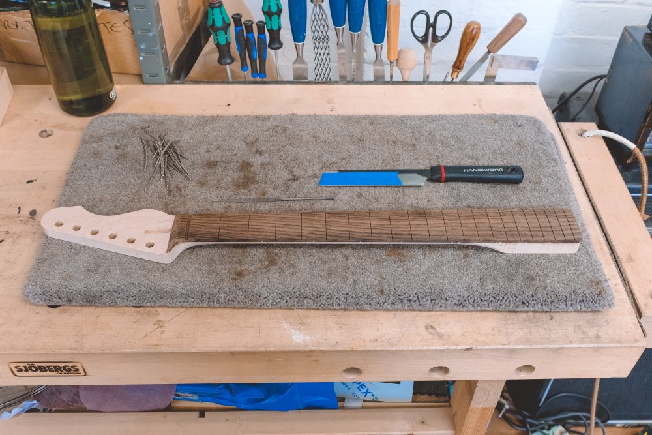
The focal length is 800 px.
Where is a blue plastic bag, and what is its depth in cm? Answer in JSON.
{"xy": [261, 395], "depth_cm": 117.4}
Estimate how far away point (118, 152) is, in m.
1.04
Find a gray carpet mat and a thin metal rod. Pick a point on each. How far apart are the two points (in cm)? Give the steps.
Gray carpet mat: at (298, 173), depth ≈ 101.1 cm
Thin metal rod: at (276, 199), depth ≈ 97.4 cm
Difference in the image plane ≈ 4.2 cm
Depth difference = 101.1 - 97.4 = 3.7 cm
Distance = sqrt(difference in the image plane^2 + depth difference^2) = sqrt(4.2^2 + 3.7^2) = 5.6 cm
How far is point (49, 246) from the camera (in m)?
0.92
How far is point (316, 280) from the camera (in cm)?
89.1
